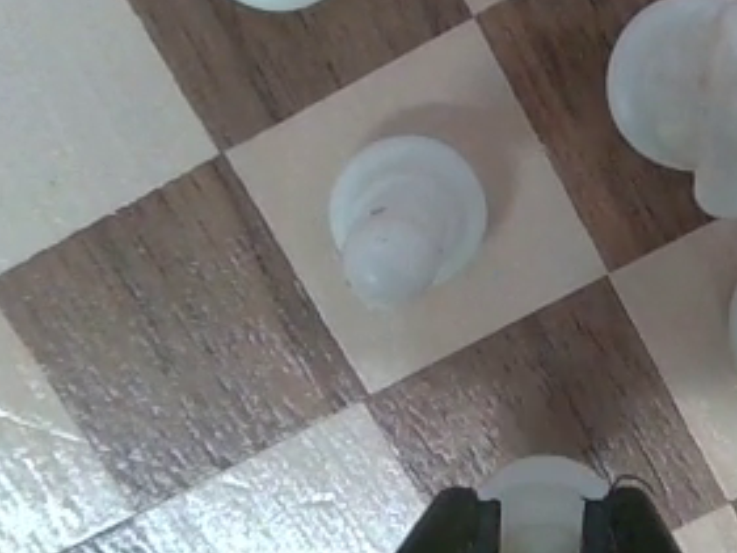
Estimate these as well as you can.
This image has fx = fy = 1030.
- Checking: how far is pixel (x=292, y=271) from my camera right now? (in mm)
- 113mm
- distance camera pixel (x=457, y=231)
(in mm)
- 101mm
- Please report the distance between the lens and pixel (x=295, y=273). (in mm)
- 113mm
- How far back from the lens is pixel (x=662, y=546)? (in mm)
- 77mm
